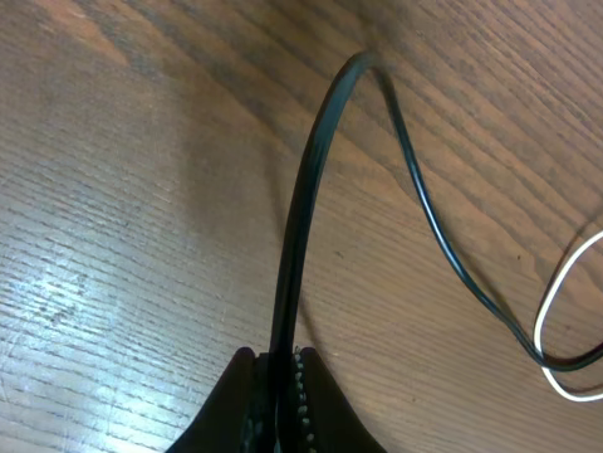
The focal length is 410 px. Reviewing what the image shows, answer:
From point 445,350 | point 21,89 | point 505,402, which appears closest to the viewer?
point 21,89

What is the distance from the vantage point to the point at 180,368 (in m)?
0.191

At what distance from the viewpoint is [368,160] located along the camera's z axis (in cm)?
20.3

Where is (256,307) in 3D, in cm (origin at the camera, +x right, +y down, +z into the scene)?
(-2.2, 3.9, 19.8)

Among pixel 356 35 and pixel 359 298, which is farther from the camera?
pixel 359 298

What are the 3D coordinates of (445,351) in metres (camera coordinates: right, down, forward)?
(0.082, 0.071, 0.237)

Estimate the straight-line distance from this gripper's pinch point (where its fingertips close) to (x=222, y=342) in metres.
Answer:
0.108

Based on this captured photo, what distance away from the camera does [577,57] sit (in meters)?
0.230

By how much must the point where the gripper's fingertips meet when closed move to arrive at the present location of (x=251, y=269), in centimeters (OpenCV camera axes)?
(-1.8, -1.3, 9.9)

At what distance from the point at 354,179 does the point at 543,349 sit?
0.169 m

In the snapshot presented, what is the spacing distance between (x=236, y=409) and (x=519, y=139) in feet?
0.725

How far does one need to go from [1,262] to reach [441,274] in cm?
21.1

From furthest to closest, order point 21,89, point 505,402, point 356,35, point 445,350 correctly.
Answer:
point 505,402 → point 445,350 → point 356,35 → point 21,89

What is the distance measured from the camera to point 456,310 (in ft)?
0.768

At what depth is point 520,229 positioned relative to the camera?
0.238m

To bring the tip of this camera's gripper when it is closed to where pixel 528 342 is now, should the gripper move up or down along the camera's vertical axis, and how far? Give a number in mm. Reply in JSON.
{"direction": "down", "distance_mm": 36}

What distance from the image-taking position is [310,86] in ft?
0.616

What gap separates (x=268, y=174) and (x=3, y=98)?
11.1cm

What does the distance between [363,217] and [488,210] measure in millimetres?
75

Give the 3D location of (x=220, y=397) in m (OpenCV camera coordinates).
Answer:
(-0.014, 0.029, 0.068)

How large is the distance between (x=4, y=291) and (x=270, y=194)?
12.1cm

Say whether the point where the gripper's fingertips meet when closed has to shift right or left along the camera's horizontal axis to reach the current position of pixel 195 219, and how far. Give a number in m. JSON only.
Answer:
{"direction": "left", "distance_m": 0.042}

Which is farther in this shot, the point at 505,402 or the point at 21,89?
the point at 505,402

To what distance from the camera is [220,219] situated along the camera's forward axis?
0.608ft

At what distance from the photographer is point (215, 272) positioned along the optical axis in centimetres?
18.9

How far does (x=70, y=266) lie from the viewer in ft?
0.554

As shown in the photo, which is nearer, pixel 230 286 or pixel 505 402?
pixel 230 286
